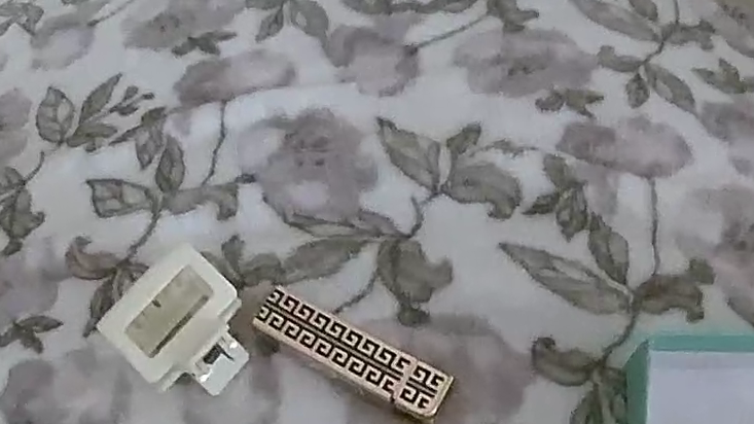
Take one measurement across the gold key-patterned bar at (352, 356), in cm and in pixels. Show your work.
Actual size ≈ 8.1 cm
Endpoints: (259, 307), (442, 403)
Size in pixels = sqrt((442 - 259)^2 + (403 - 307)^2) = 207 px
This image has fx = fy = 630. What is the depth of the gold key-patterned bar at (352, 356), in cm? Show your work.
Depth = focal length * actual size / size in pixels = 630 * 8.1 / 207 = 24.7 cm
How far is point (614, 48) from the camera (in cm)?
34.7
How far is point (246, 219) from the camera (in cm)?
27.4
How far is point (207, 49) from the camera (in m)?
0.329
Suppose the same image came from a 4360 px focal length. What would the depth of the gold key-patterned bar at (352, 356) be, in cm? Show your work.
Depth = focal length * actual size / size in pixels = 4360 * 8.1 / 207 = 170.6 cm
